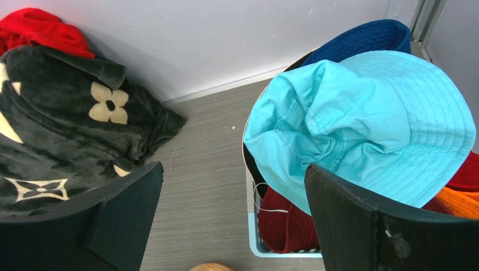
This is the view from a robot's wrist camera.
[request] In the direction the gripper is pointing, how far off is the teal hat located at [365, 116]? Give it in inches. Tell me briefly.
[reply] Estimated 3.7 in.
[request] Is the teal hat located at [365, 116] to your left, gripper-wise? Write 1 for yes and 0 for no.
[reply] 0
